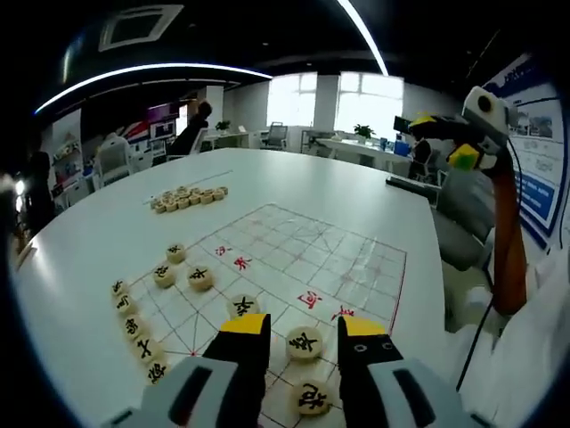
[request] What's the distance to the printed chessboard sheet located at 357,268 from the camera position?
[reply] 0.21 meters
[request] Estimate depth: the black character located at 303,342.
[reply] 0.12 meters
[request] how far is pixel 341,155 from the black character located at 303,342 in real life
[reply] 3.15 meters
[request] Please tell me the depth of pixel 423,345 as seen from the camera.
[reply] 0.12 meters
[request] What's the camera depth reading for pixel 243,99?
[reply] 5.09 meters
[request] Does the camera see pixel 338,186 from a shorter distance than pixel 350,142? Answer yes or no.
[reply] yes
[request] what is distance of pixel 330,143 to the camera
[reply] 2.15 meters
